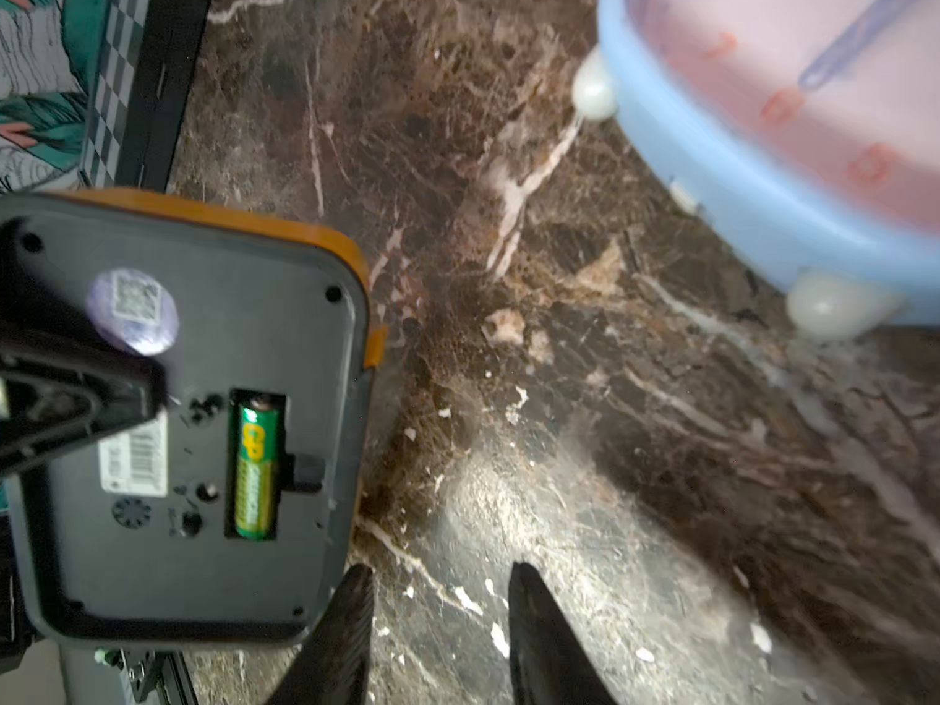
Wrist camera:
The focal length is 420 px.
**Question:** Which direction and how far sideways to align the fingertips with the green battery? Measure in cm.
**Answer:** left: 5.7

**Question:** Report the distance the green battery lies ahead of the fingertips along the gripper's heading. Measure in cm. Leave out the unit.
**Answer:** 3.9

